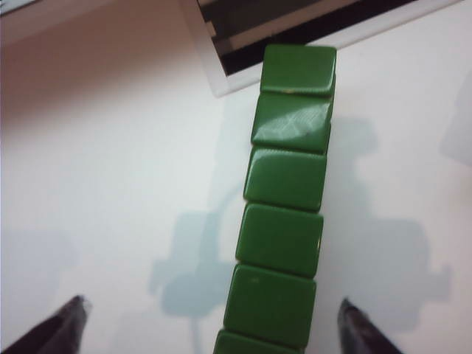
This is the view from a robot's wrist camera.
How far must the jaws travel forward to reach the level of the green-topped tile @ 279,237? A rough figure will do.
3 in
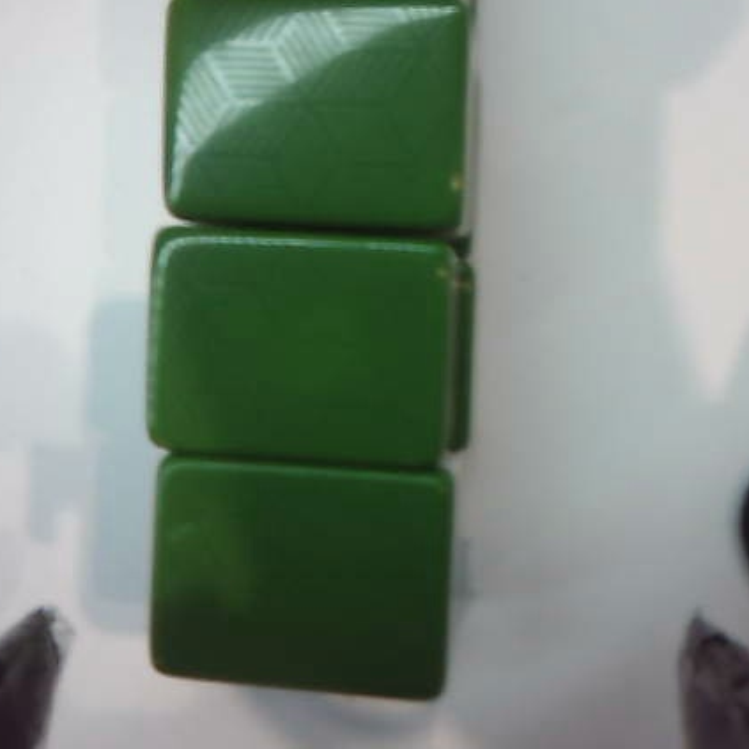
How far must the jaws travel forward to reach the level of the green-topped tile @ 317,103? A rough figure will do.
2 in
